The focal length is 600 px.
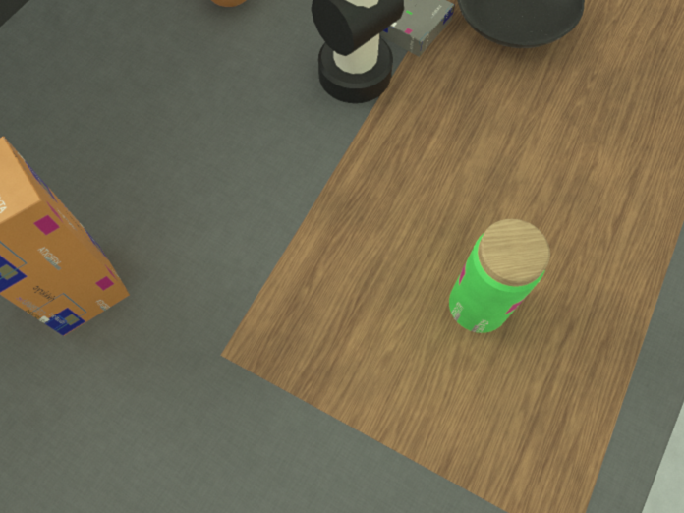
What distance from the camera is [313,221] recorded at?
651 millimetres

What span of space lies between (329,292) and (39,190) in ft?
0.95

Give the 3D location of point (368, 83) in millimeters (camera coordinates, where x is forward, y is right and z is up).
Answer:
(684, 30, 199)

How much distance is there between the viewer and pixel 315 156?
2.249ft

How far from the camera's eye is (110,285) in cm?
57.8

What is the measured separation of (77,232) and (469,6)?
549mm

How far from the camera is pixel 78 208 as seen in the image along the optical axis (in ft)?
2.15

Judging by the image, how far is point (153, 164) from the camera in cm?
68.0

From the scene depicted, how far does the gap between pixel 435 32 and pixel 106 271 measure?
0.48 metres

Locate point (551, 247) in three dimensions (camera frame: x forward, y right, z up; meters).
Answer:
(0.641, 0.223, 0.010)

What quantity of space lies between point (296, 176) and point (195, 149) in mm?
124

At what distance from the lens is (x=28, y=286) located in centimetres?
49.9

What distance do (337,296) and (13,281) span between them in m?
0.30

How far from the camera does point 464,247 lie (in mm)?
640

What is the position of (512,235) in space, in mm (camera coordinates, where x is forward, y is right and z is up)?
(487, 138, 17)

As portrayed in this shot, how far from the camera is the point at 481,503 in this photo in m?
0.54

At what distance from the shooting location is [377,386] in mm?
580
